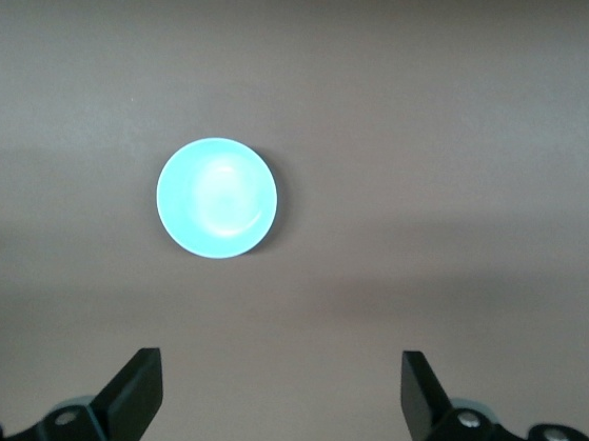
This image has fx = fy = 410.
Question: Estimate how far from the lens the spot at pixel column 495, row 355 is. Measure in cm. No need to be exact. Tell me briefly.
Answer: Somewhere near 47 cm.

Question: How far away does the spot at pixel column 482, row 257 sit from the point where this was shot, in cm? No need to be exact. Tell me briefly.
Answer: Maybe 45 cm.

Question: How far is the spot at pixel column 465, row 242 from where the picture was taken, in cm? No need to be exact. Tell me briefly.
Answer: Maybe 45 cm.

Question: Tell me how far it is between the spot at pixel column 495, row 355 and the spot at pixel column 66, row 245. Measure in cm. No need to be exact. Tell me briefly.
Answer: Around 50 cm, point to point.

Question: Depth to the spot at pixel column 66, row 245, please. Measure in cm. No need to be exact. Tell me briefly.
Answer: That's 46 cm.

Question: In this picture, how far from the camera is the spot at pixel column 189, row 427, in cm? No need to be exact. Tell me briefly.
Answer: 49 cm, roughly.

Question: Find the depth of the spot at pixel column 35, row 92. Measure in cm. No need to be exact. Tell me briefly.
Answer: It's roughly 44 cm from the lens.

